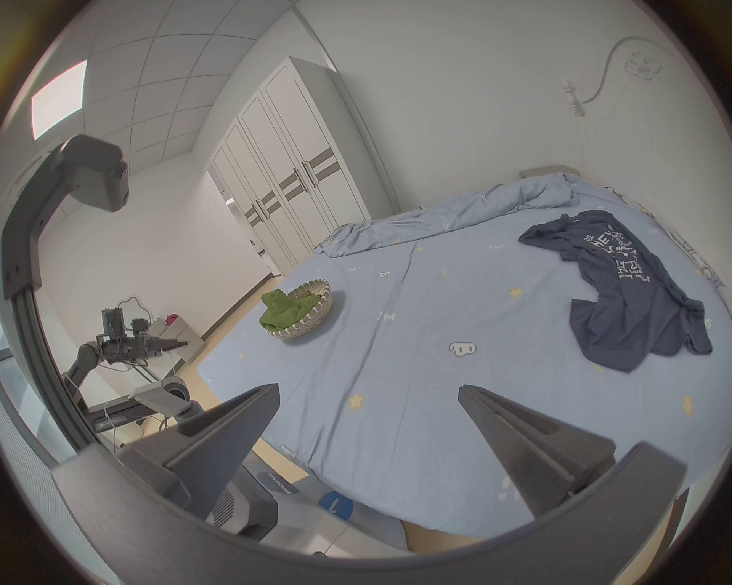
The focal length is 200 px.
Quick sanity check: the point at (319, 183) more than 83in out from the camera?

No.

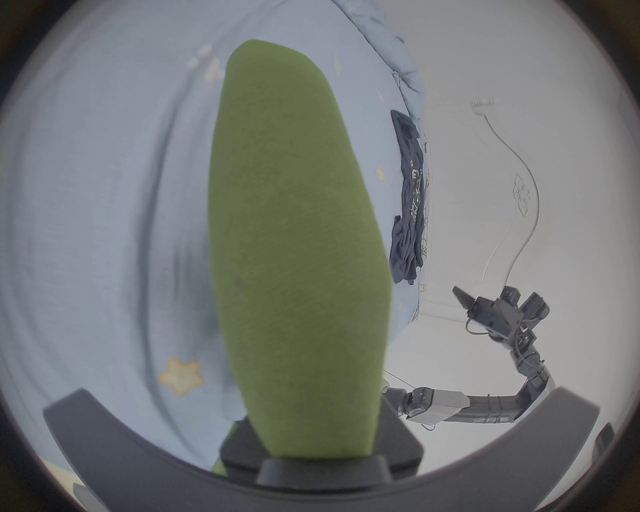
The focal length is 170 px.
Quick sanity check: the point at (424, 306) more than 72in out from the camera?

No.

